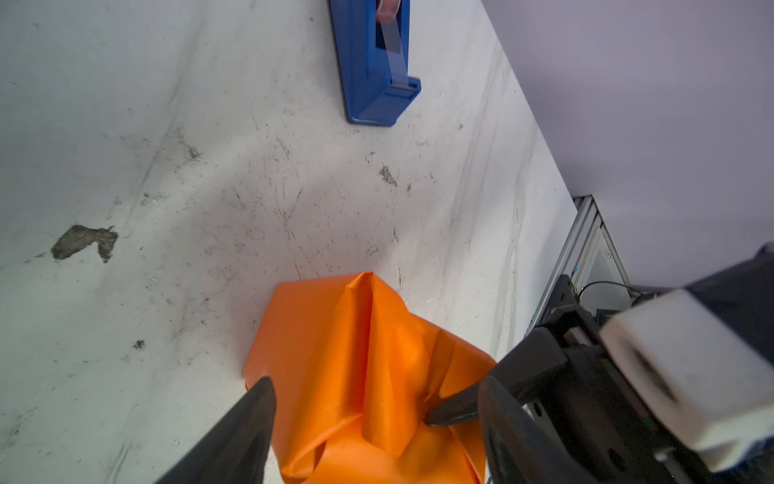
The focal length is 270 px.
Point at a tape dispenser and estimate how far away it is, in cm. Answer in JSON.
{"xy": [373, 75], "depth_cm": 25.6}
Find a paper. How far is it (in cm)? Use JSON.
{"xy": [335, 335], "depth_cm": 13.4}
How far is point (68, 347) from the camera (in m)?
0.174
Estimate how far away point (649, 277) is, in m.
0.656
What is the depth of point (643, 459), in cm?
11.2
